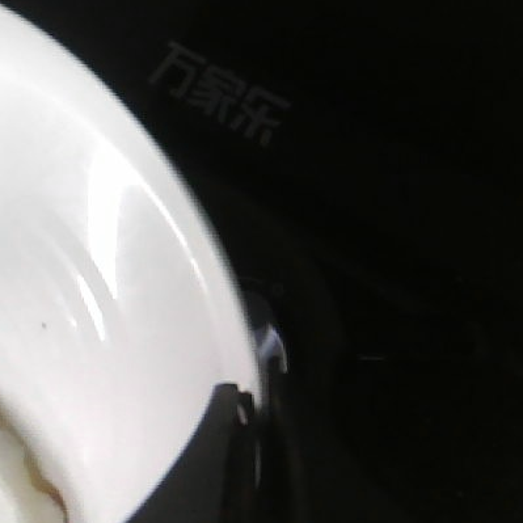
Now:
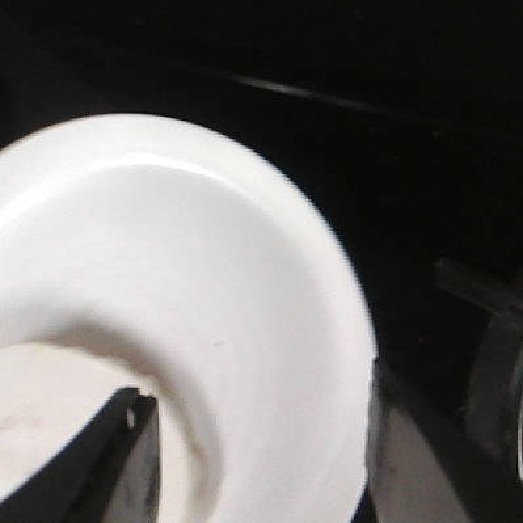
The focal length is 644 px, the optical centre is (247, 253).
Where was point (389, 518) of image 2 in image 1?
on the gripper
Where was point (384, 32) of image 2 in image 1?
out of view
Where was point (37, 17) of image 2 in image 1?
out of view
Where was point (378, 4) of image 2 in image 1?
out of view
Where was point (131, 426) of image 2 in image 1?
on the gripper
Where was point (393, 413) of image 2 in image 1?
on the gripper
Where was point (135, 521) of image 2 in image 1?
on the gripper
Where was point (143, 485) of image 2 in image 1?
on the gripper
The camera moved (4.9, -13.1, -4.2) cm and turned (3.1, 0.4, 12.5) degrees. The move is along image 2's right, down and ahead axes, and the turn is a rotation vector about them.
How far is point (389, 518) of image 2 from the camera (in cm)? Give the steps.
Same point in image 1: it moves with the camera, so can't triangulate
Estimated depth ≈ 9.4 cm
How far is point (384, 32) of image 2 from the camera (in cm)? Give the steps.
Same point in image 1: out of view, so can't triangulate
Estimated depth ≈ 23.3 cm
